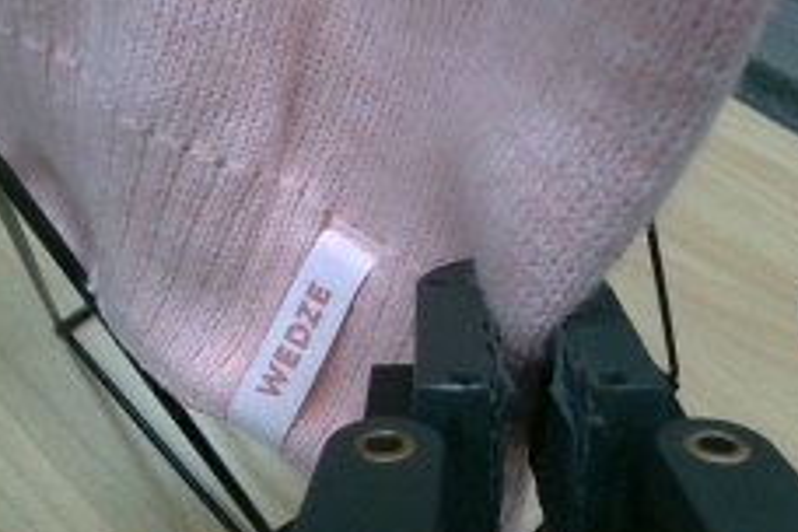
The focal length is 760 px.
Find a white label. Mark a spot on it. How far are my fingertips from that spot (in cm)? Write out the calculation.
Where the fingertips would meet: at (503, 320), depth: about 11.2 cm
White label: at (271, 393), depth: about 14.0 cm
Ahead = object depth - fingertip depth = 14.0 - 11.2 = 2.8 cm
Right of the fingertips: about -4.0 cm
Down from the fingertips: about 1.5 cm
Straight-line distance = sqrt(ahead^2 + right^2 + down^2) = sqrt(2.8^2 + (-4.0)^2 + 1.5^2) = 5.1 cm
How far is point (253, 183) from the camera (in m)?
0.12
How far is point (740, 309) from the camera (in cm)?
32.5
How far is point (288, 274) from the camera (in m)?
0.13
